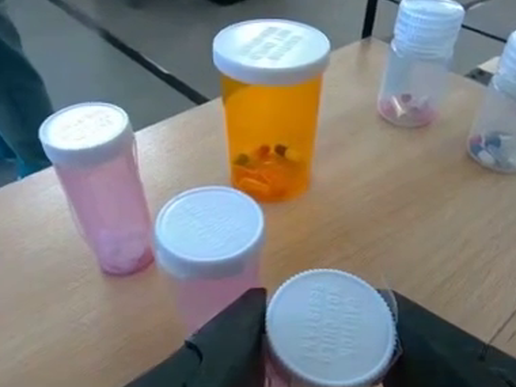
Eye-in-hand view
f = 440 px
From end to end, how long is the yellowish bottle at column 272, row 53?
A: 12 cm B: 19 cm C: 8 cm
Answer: C
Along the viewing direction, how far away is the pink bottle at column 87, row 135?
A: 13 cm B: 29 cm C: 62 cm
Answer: A
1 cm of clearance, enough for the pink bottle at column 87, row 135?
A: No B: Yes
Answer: A
